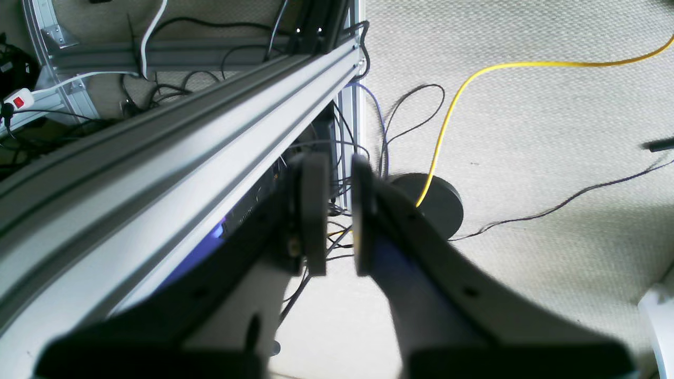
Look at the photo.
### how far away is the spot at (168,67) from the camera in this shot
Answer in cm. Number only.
65

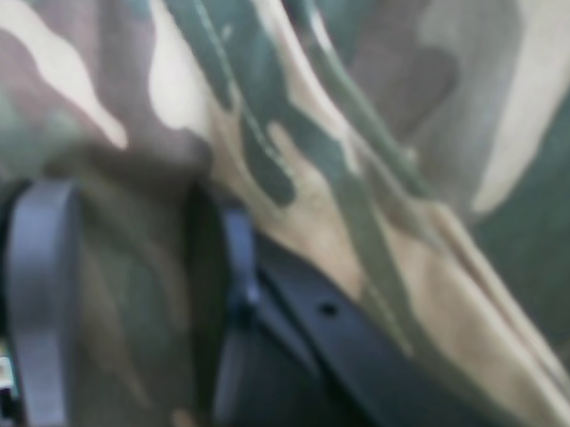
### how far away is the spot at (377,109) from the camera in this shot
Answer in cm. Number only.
11

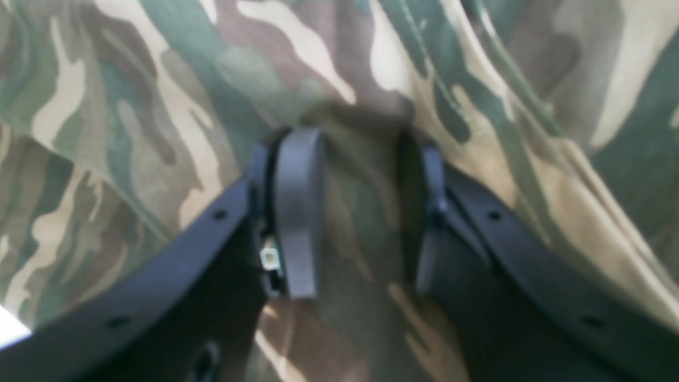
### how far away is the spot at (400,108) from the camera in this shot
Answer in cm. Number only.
11

